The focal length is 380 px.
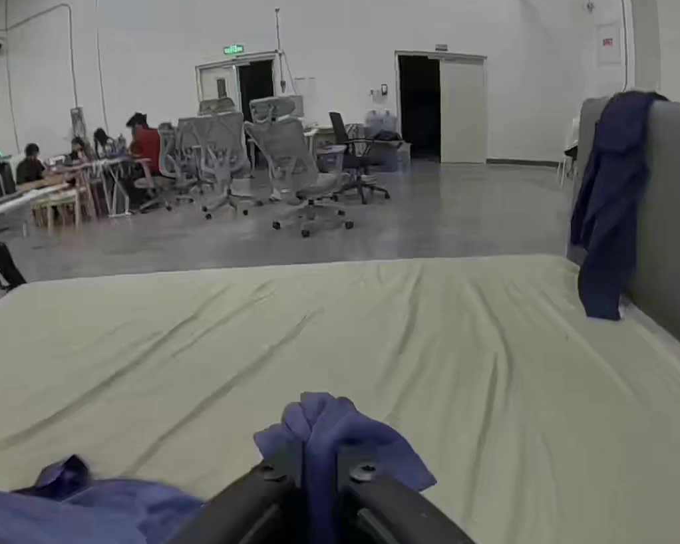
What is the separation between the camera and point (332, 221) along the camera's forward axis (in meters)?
3.42

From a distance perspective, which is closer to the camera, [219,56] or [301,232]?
[301,232]

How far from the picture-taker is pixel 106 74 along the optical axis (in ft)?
18.80

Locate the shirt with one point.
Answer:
[317,435]

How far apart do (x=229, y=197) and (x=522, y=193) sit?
3747 millimetres

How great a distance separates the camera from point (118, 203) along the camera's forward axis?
4486mm

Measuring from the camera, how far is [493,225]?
3.28 metres

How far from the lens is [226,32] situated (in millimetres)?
5685

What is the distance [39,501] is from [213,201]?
447.9 centimetres

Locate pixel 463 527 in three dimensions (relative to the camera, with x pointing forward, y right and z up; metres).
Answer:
(0.356, 0.145, -0.292)

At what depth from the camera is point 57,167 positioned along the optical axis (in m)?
4.37

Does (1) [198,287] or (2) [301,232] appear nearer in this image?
(1) [198,287]

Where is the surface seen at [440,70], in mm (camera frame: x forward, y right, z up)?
(6133, 1848, 3668)

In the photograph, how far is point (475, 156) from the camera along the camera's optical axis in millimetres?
6803

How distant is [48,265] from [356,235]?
291.6cm

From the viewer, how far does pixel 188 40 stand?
5680mm

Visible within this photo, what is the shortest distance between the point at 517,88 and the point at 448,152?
195.6cm
